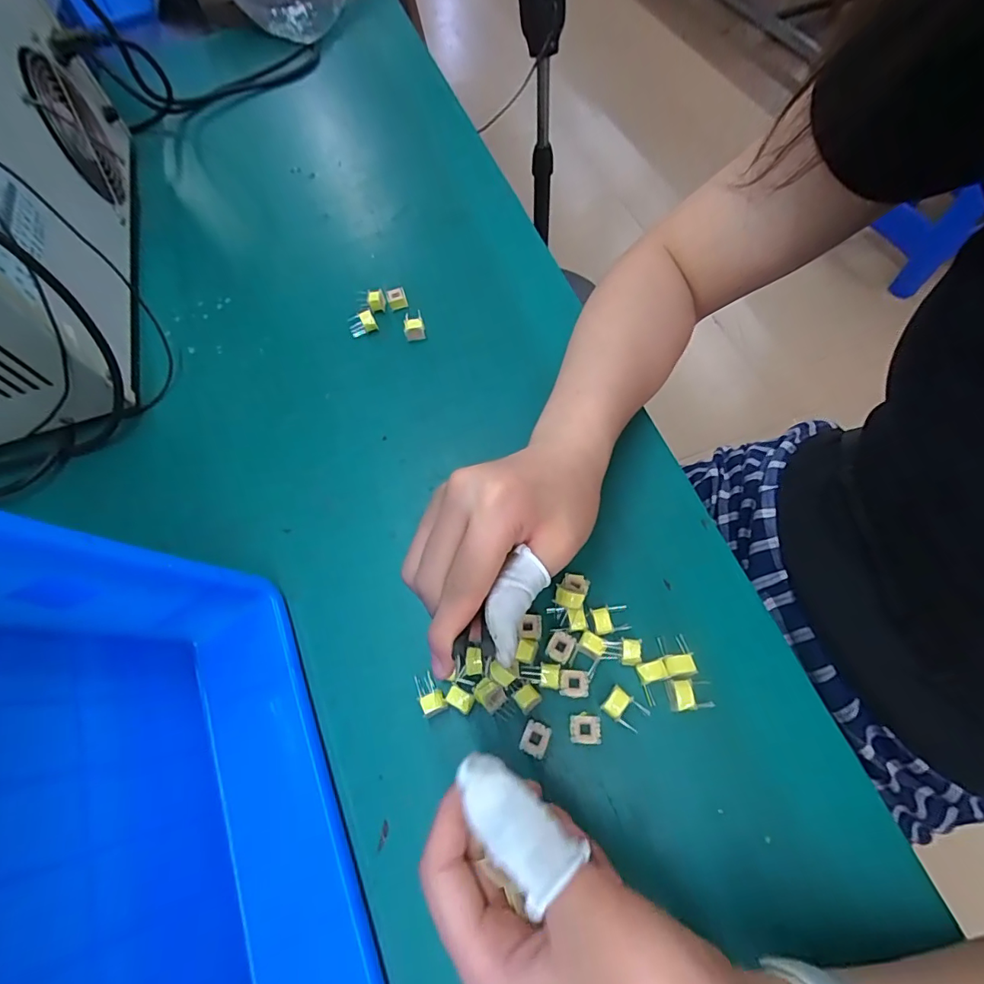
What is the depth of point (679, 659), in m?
0.278
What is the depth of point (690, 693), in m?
0.270
